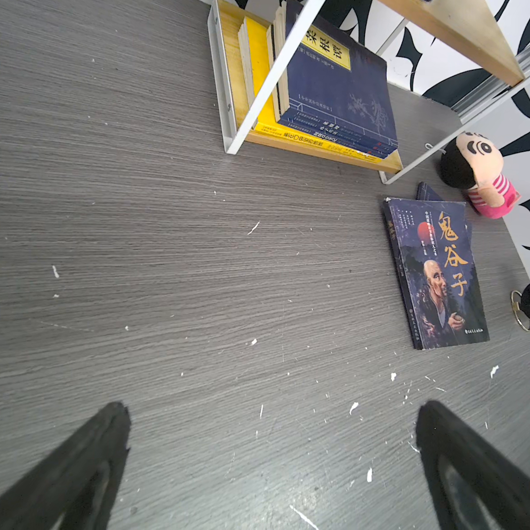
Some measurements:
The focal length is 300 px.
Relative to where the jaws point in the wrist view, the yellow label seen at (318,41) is thirteen centimetres up.
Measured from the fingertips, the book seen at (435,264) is forty-four centimetres away.
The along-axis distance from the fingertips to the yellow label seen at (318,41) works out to thirty-eight centimetres.
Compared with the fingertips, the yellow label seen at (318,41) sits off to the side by six centimetres right.
